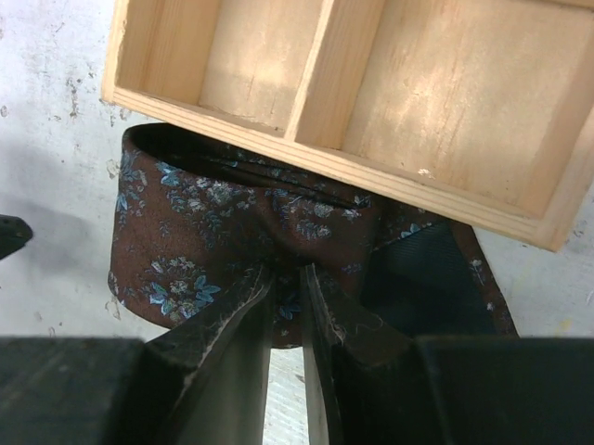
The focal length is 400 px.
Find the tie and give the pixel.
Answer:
[445,278]

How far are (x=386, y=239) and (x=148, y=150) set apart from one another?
10.2 cm

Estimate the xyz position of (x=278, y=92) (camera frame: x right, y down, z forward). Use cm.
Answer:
(-0.8, -5.8, 18.0)

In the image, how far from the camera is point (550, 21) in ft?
0.459

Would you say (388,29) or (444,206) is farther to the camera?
(388,29)

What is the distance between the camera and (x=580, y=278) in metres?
0.146

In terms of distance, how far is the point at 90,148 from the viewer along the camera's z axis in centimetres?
22.6

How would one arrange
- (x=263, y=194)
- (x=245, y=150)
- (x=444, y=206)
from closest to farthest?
(x=444, y=206) → (x=263, y=194) → (x=245, y=150)

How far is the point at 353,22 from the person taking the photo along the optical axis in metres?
0.134

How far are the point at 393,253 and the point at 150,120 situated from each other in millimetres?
139

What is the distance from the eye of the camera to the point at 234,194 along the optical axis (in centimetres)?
13.1

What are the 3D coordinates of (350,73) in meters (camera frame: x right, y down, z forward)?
(0.020, -0.056, 0.150)

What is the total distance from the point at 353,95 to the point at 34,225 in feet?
0.703

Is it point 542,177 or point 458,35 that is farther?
point 458,35

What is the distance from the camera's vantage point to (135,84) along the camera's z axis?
155 millimetres

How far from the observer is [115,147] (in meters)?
0.219

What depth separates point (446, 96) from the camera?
155 millimetres
